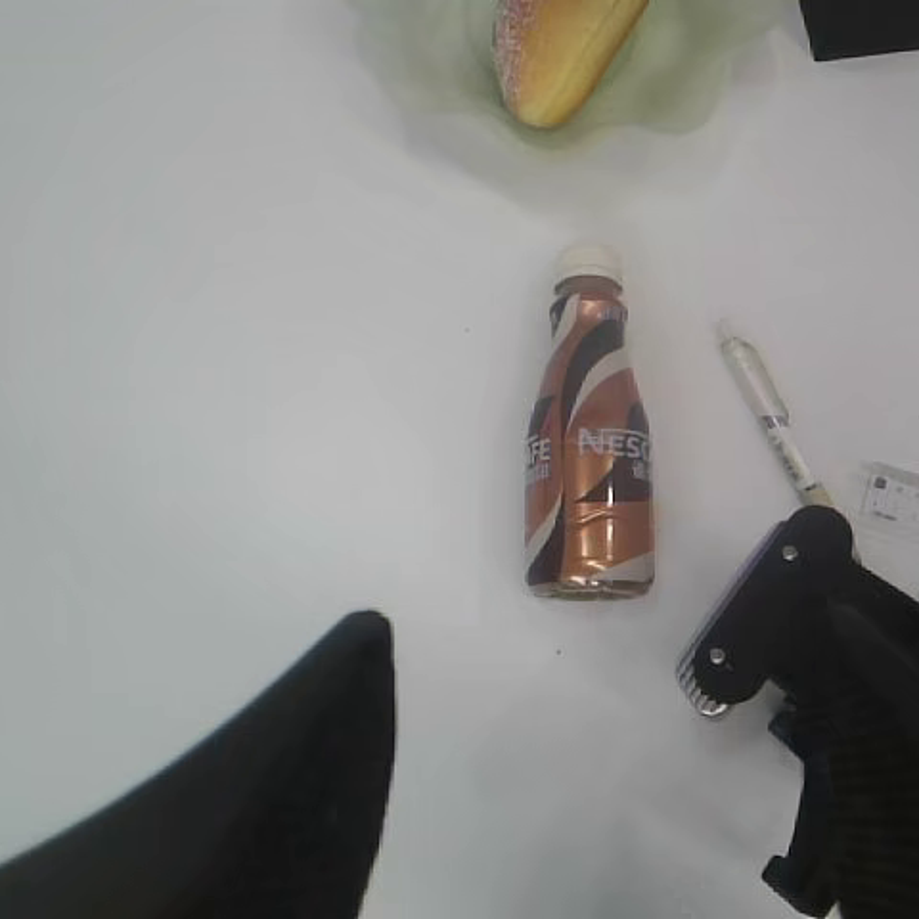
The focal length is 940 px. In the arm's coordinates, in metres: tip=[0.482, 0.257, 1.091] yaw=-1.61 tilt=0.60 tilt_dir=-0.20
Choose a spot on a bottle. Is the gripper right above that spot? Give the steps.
Bottle: at (588, 458)
Going straight down, the gripper lands at: (513, 648)
Offset right in the image ≈ 0.028 m
Offset up in the image ≈ 0.080 m
Image right, in the arm's axes = (cos(yaw), sin(yaw)) = (cos(-1.61), sin(-1.61)) = (-0.039, -0.999)
Image up, in the arm's axes = (-sin(yaw), cos(yaw)) = (0.999, -0.039)
Move = offset right × image right + offset up × image up = 0.028 × (-0.039, -0.999) + 0.080 × (0.999, -0.039) = (0.079, -0.031) m
Goal = tip + move = (0.482, 0.257) + (0.079, -0.031) = (0.561, 0.226) m
Distance to move = √(0.079² + (-0.031)²) = 0.085 m
Lined up (within 0.02 m)? 0.085 ≥ 0.02, so no
